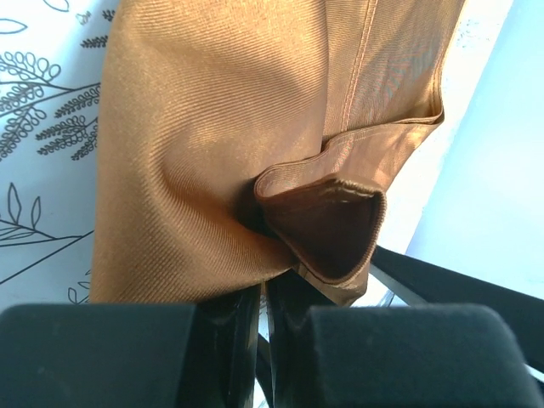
In camera coordinates, pixel (x=484, y=17) has a depth of 0.311 meters.
Pixel (x=433, y=224) has a depth from the camera of 0.578 meters.
Relative to the camera, pixel (x=157, y=216) sits at a depth of 0.077 meters.
Of pixel (x=450, y=172) and pixel (x=280, y=212), the more distant from the viewpoint is pixel (x=450, y=172).
The distance from pixel (x=280, y=212) to pixel (x=19, y=229) is 0.070 meters.
Pixel (x=484, y=17) and pixel (x=450, y=172) sit about 0.261 meters from each other.
Judging by eye, pixel (x=19, y=229) is 0.078 meters from the camera.
Pixel (x=170, y=138) is at a depth of 0.079 meters.
